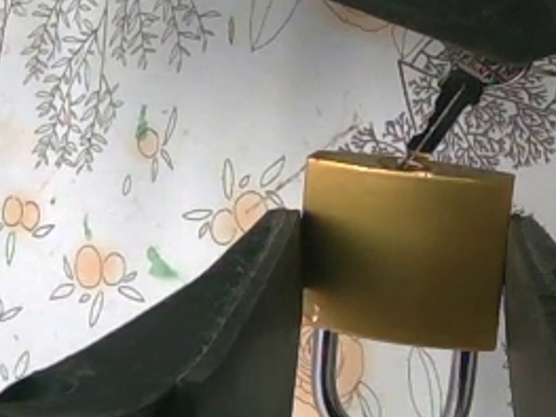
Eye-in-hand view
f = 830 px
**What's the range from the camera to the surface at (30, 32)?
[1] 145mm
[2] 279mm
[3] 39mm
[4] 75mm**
[2]

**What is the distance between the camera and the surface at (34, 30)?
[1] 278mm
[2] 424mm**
[1]

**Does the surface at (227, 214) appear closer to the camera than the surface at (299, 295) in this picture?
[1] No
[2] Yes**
[1]

